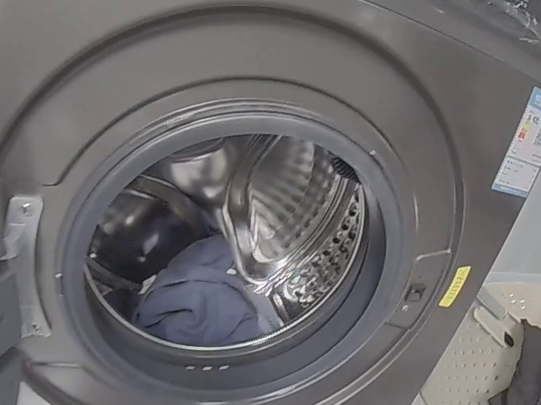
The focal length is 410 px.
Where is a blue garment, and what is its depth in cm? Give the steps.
Position in the image: (194, 302)
Opposite edges: (170, 262), (213, 345)
Size in the image = √((213 - 170)² + (345 - 262)²) = 93 px
Actual size ≈ 12.0 cm
Depth = focal length · actual size / size in the image = 410 · 12.0 / 93 = 52.9 cm
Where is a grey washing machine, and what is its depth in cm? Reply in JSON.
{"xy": [241, 60], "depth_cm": 26.9}
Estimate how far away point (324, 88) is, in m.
0.297
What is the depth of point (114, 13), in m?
0.219
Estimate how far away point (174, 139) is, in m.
0.276
